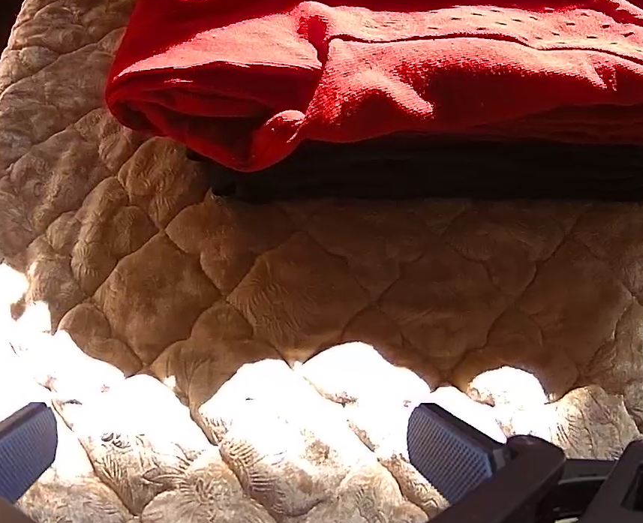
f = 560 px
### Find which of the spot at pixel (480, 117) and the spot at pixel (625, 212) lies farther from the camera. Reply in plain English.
Of the spot at pixel (480, 117) and the spot at pixel (625, 212), the one sitting further away is the spot at pixel (625, 212).

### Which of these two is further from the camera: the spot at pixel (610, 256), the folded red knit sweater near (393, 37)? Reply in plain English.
Depth comparison of the spot at pixel (610, 256) and the folded red knit sweater near (393, 37): the farther is the spot at pixel (610, 256).

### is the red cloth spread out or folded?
folded

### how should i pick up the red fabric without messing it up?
support it from underneath and keep it level

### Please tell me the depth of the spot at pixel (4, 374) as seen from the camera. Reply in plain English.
From where the picture was taken, the spot at pixel (4, 374) is about 0.212 m away.

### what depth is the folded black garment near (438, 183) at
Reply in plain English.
Measured from the camera, the folded black garment near (438, 183) is 0.238 m away.

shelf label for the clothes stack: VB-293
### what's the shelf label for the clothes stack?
VB-293

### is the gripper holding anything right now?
no, its jaws are empty

